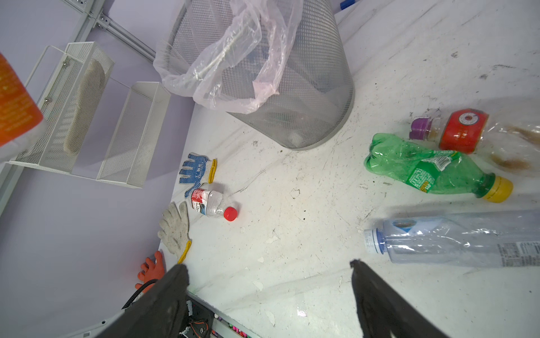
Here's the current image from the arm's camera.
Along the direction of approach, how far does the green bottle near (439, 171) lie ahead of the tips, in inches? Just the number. 5.9
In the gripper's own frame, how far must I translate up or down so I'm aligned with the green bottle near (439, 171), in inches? down by 1.3
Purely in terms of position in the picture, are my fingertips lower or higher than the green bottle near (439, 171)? Lower
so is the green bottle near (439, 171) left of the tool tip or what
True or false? False
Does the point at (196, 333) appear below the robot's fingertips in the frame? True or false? True
